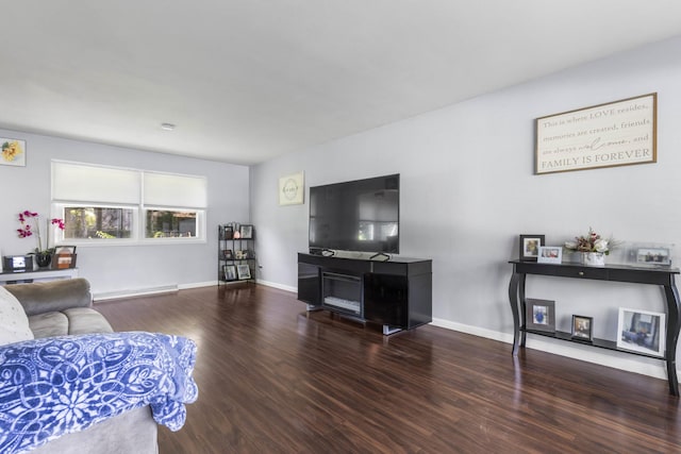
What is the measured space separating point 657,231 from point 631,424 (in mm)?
1356

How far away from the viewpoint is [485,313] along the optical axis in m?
3.15

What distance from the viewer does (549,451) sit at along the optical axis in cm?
155

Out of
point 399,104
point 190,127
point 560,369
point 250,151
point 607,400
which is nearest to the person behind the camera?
point 607,400

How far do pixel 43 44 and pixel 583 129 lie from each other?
4137mm

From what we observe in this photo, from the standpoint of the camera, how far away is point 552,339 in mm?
2766

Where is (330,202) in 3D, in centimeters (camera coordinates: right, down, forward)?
(-13, -31, 412)

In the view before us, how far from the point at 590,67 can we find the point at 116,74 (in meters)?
3.91

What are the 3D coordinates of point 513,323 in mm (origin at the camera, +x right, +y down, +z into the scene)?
(1595, 893, 2969)

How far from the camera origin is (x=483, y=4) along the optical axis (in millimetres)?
1918

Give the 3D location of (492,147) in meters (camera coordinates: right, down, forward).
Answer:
(1.48, -0.78, 3.14)

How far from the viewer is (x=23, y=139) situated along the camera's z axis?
4336 millimetres

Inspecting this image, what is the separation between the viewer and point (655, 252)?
88.7 inches

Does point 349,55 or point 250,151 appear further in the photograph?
point 250,151

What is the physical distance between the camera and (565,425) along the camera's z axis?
1.76 meters

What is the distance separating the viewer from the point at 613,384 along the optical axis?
2.22 meters

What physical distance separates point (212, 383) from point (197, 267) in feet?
13.5

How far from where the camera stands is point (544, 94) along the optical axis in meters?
2.82

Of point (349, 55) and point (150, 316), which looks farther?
point (150, 316)

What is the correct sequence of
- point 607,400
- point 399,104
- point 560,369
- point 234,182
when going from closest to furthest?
point 607,400 < point 560,369 < point 399,104 < point 234,182

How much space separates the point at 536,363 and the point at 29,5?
4228 mm

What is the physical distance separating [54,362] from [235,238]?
5.49 m

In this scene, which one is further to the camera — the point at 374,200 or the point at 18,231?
the point at 18,231
